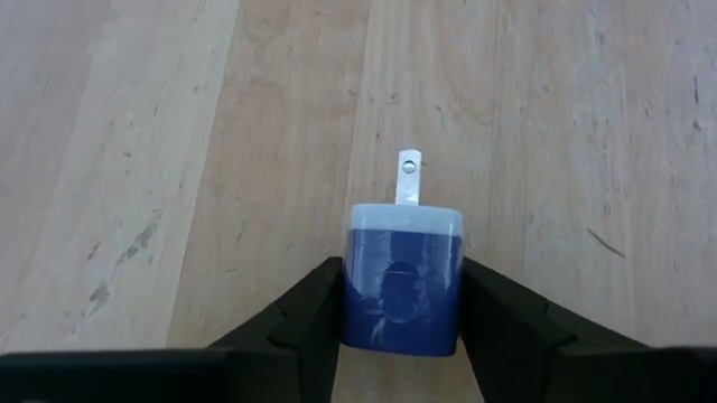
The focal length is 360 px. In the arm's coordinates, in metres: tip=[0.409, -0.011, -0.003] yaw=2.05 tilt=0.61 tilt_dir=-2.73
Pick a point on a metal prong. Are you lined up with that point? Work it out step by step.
Metal prong: pixel (409, 178)
Where the gripper would land if lowered vertically: (394, 268)
Offset right in the image ≈ 0.001 m
Offset up in the image ≈ 0.021 m
Image right, in the arm's axes = (cos(yaw), sin(yaw)) = (cos(2.05), sin(2.05)) = (-0.461, 0.887)
Image up, in the arm's axes = (-sin(yaw), cos(yaw)) = (-0.887, -0.461)
Move = offset right × image right + offset up × image up = 0.001 × (-0.461, 0.887) + 0.021 × (-0.887, -0.461) = (-0.019, -0.009) m
Goal = tip + move = (0.409, -0.011) + (-0.019, -0.009) = (0.390, -0.020) m
Length of the move = √((-0.019)² + (-0.009)²) = 0.021 m
Lined up (within 0.02 m)? 0.021 ≥ 0.02, so no
